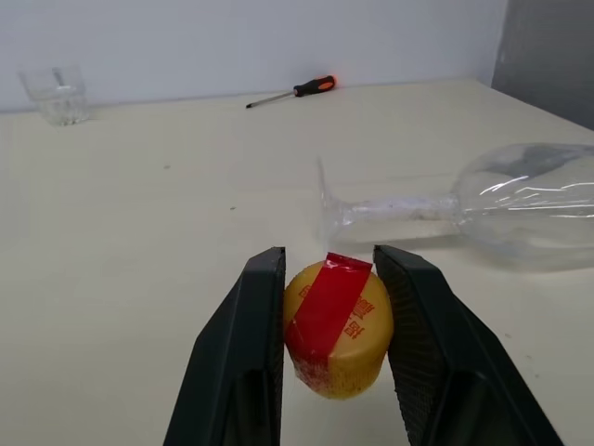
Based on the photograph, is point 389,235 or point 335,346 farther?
point 389,235

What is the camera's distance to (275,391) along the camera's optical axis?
0.06 meters

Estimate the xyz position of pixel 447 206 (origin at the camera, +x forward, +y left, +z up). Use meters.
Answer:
(0.236, -0.101, 0.010)

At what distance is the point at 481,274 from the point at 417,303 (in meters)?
0.17

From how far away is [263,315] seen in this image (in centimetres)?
6.6

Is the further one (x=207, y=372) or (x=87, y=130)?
(x=87, y=130)

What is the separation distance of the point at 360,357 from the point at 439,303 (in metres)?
0.02

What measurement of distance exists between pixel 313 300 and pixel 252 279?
0.01 m

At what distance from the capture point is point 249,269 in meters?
0.08

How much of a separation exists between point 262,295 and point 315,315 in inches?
0.54

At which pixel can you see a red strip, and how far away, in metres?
(336,327), 0.075 metres

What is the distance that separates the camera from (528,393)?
0.192ft

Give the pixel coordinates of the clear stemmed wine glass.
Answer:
(463, 209)

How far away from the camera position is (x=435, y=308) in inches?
2.69

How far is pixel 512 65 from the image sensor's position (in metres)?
0.61

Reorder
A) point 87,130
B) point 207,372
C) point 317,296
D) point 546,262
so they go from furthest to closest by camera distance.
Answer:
point 87,130 > point 546,262 > point 317,296 > point 207,372

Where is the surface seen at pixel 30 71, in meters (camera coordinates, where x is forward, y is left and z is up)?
(0.567, 0.409, 0.237)

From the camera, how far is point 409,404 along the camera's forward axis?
72mm

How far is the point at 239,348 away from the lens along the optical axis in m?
0.06
